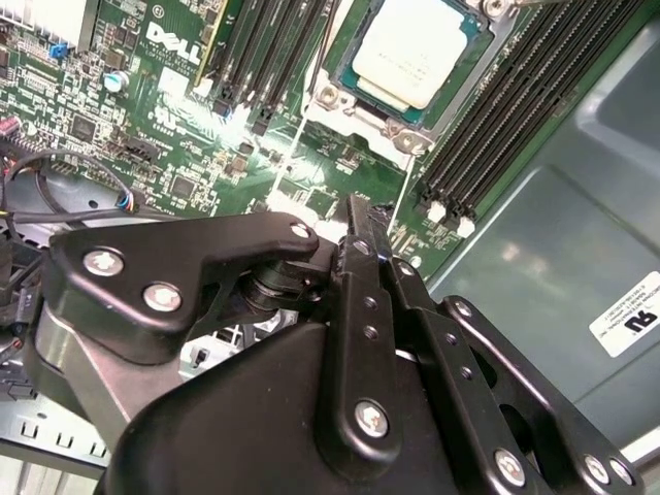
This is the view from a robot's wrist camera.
[request] Next: point [78, 366] or point [419, 130], which is closer to the camera?
[reply] Point [78, 366].
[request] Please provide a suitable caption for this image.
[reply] A black mechanical gripper is positioned over the green circuit board of an open computer chassis.
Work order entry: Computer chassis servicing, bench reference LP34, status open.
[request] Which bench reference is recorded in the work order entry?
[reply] The bench reference recorded in the work order entry is LP34.
[request] Tell me how far into the scene point [43, 427] sits, measured from the camera.
[reply] 0.224 m.
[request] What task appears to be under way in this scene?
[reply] A robotic gripper appears to be working on the inside of an open computer.
[request] Is the separation between the cpu seen at [413, 53] and the camera under 0.3 m?
[reply] Yes.
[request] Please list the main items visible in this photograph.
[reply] Robotic gripper, circuit board, processor, memory slots, cables, white label
